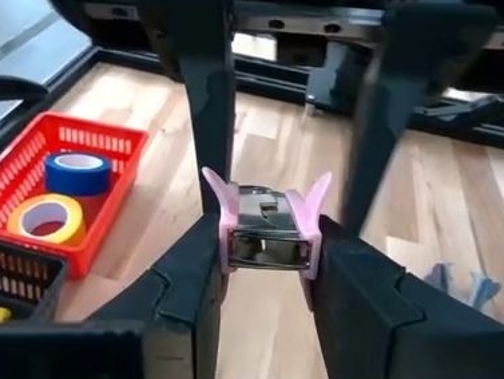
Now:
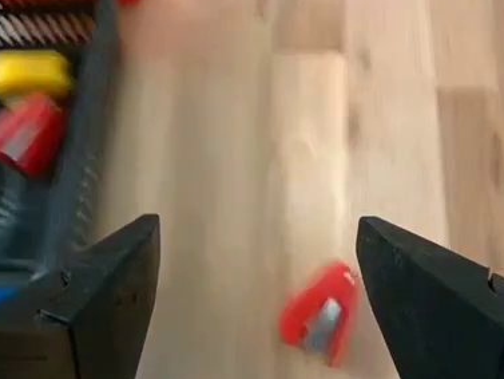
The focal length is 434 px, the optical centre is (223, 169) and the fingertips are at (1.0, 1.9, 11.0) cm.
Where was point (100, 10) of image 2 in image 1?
[53, 284]
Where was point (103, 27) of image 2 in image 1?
[52, 291]
